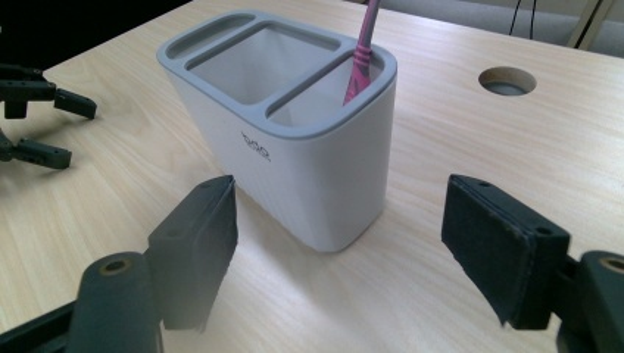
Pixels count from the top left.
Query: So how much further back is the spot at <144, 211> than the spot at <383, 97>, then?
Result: 12.4 centimetres.
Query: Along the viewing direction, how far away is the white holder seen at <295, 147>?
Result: 13.4 centimetres.
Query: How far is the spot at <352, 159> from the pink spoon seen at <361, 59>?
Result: 4.9 centimetres.
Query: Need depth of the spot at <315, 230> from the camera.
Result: 19.1 centimetres.
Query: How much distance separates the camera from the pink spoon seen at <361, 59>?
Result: 15.6 centimetres.
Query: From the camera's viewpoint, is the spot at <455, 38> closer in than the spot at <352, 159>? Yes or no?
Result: No.
